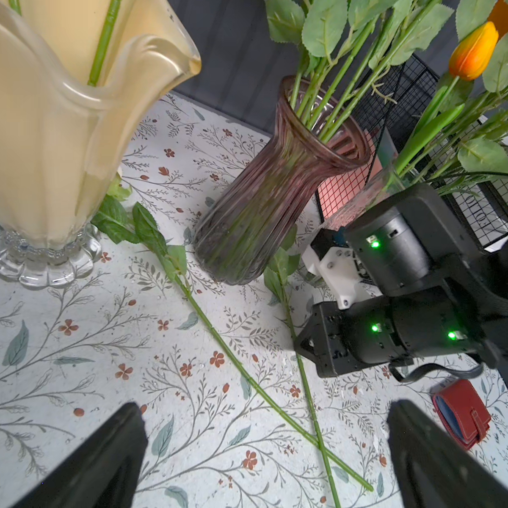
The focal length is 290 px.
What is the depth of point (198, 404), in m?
0.280
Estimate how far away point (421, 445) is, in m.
0.075
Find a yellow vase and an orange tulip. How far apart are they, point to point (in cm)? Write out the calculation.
Yellow vase: pixel (37, 131), depth ≈ 13.7 cm
Orange tulip: pixel (471, 55), depth ≈ 28.2 cm
Difference across the image ≈ 34.0 cm
Depth difference = 28.2 - 13.7 = 14.5 cm
Distance = √(difference across the image² + depth difference²) = √(34.0² + 14.5²) = 37.0 cm
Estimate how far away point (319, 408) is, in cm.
34.7
